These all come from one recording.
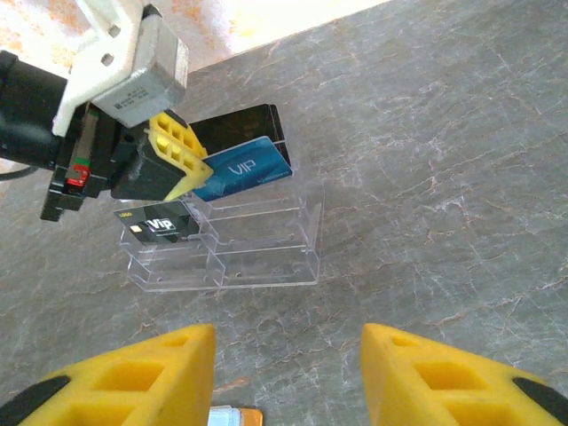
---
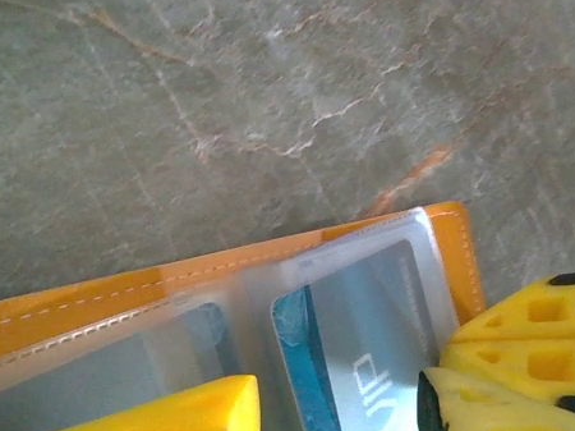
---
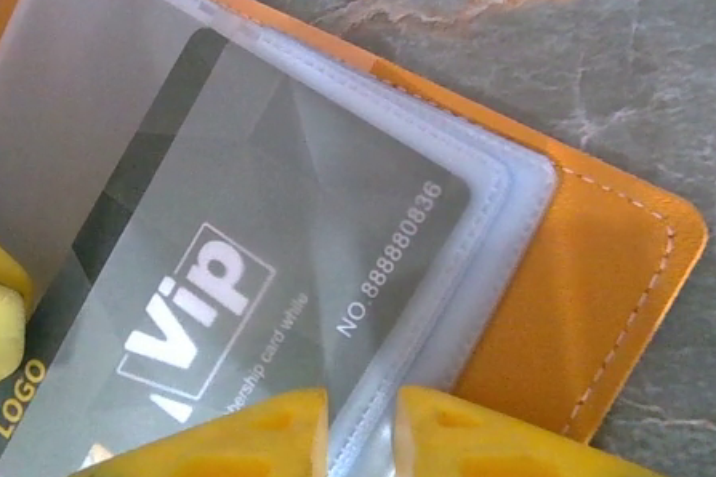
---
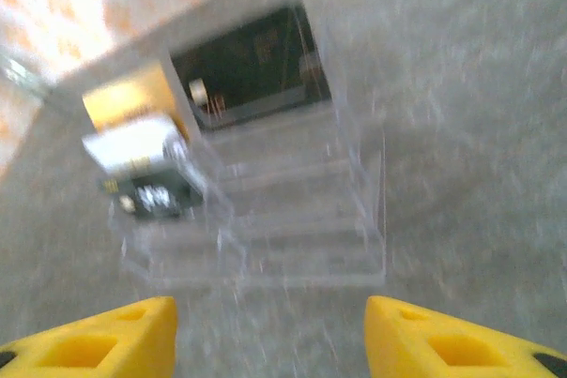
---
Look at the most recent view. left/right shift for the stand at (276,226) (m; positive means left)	-0.004
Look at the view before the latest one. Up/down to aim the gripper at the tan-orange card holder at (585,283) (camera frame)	up
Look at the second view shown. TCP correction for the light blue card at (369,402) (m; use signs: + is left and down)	-0.008, +0.024
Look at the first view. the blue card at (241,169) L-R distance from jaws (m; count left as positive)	+0.037
